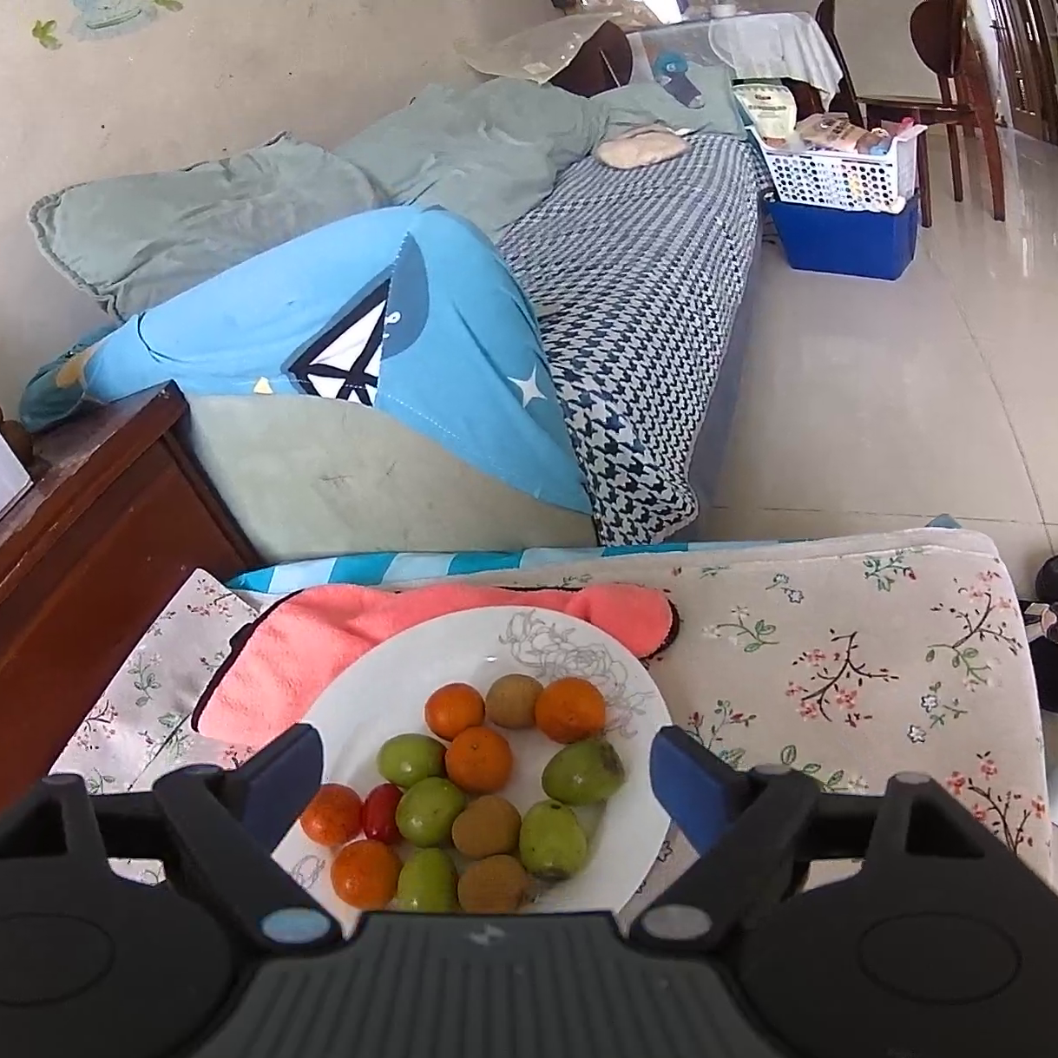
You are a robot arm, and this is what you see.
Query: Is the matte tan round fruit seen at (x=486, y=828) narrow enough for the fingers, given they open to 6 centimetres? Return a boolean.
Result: true
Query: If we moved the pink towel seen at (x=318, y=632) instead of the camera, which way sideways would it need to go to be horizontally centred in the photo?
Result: right
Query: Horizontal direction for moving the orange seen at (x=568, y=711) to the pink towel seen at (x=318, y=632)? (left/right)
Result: left
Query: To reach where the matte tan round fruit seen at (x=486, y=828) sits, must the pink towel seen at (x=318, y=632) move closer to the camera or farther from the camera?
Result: closer
